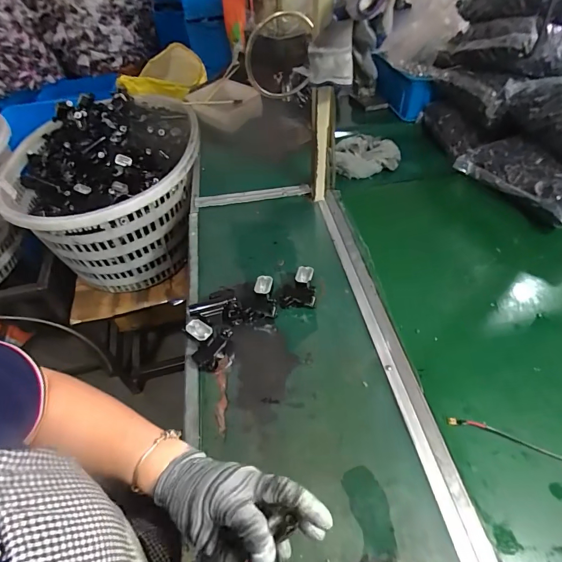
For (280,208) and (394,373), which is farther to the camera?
(280,208)

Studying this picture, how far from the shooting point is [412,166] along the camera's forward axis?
89.4 centimetres

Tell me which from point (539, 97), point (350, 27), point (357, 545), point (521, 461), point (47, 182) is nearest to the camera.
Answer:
point (357, 545)

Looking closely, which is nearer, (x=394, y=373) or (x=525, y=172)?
(x=394, y=373)

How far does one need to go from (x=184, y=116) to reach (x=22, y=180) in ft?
1.60

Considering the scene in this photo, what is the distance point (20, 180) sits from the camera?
3.141 feet

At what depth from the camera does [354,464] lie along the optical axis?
0.44 metres

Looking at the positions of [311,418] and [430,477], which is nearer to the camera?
[430,477]

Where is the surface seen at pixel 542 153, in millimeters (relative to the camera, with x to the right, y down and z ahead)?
(521, -255, 726)

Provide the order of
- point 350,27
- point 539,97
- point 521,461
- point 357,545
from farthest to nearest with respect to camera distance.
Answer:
point 539,97 > point 350,27 > point 521,461 > point 357,545

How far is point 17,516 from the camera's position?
207 millimetres

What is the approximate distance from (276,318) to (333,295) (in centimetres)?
10.7

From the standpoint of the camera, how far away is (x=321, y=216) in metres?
0.78

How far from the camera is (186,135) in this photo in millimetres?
1070

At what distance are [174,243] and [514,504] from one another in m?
0.86

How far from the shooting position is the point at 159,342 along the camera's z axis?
5.250ft

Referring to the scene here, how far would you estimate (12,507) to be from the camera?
20.8 cm

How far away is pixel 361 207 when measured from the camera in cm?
86.2

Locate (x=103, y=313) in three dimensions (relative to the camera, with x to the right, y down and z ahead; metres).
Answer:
(-0.482, 0.088, 0.992)

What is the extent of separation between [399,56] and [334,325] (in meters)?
0.91

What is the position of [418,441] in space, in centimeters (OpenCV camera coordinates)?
(17.0, 19.8, 45.1)

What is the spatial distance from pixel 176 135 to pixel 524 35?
2.850ft

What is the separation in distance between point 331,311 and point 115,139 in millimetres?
864
